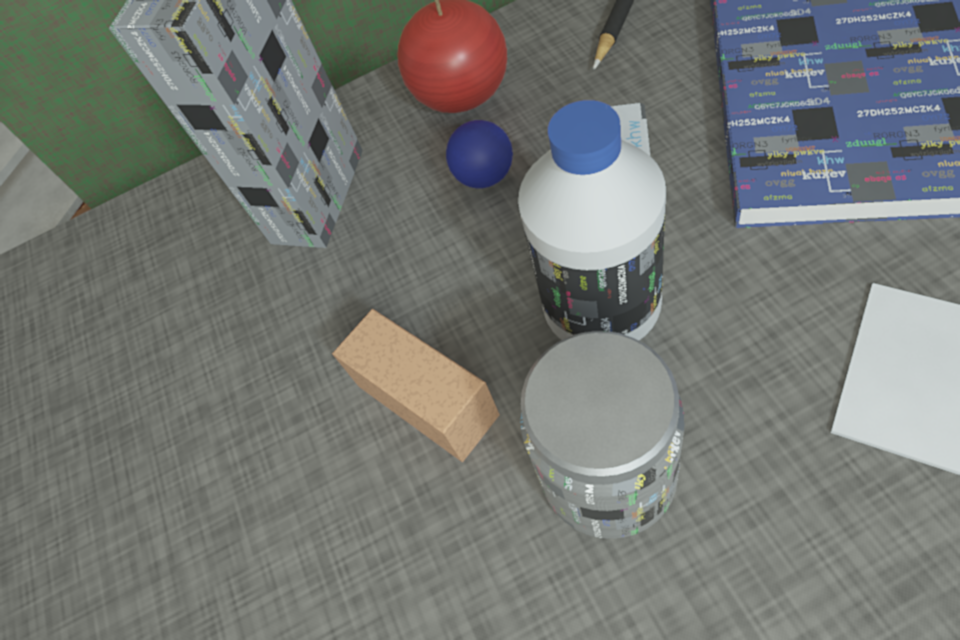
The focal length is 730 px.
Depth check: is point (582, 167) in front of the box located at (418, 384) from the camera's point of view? Yep
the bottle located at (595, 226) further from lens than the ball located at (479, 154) Nope
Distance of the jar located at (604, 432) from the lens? Roughly 28.0 centimeters
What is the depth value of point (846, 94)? Roughly 43.6 centimeters
